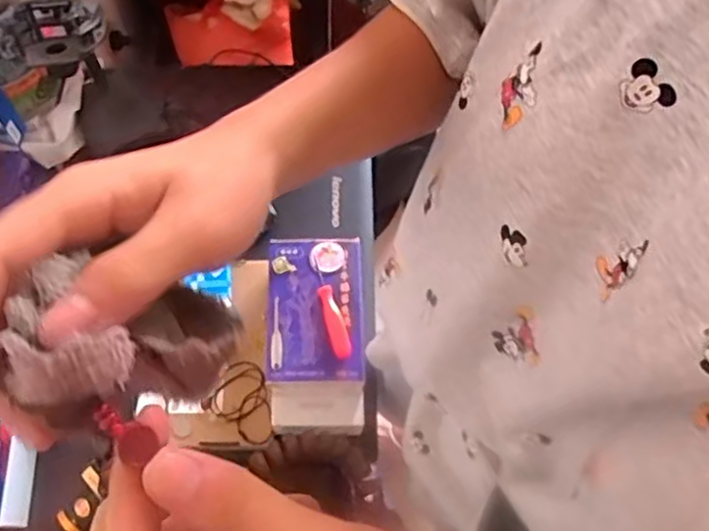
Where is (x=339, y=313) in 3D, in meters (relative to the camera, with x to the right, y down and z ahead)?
(-0.016, 0.045, 0.646)

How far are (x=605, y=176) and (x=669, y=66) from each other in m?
0.047

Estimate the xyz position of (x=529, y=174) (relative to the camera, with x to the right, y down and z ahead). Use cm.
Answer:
(7.0, -3.8, 28.1)

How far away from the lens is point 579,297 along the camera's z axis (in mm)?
295

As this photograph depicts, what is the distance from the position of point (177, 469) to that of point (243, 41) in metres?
1.090

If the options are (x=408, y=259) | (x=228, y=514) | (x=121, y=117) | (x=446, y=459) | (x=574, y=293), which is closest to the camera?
(x=228, y=514)

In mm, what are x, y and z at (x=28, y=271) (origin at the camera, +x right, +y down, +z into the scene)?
(-100, 2, 200)

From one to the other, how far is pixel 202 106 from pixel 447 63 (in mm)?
573

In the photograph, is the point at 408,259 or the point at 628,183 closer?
the point at 628,183

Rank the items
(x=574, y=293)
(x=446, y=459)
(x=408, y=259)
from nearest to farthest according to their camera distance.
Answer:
(x=574, y=293), (x=408, y=259), (x=446, y=459)

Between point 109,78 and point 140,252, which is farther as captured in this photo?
point 109,78

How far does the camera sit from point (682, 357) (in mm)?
221

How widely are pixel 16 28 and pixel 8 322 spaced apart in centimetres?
62.2

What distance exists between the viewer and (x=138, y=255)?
0.210 meters

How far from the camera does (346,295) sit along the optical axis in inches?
26.02

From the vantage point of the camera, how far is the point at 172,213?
0.734ft

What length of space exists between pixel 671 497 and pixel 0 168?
76.1 centimetres

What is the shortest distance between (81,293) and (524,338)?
212 millimetres

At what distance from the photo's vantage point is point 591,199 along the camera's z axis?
0.267 metres

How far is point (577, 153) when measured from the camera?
26.2cm

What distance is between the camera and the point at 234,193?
0.240 metres

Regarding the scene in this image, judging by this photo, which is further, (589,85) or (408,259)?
(408,259)

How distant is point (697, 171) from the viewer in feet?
0.750
